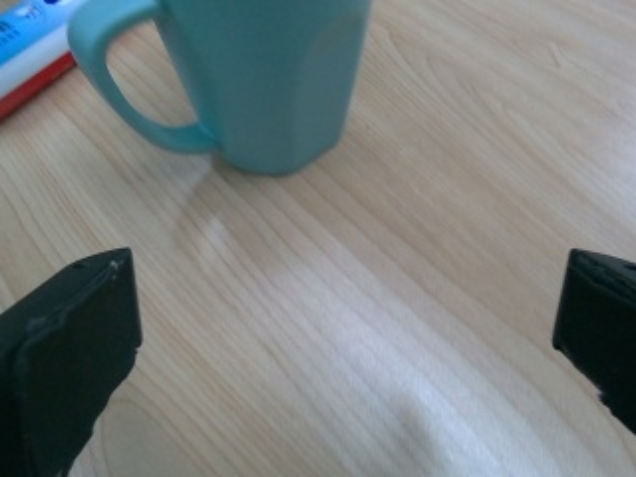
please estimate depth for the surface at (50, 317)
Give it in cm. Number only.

6.1

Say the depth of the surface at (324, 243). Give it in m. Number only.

0.192

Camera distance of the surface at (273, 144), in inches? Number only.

7.4

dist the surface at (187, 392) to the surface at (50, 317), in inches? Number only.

4.4

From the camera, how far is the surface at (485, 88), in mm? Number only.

241

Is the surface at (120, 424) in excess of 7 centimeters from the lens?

Yes.

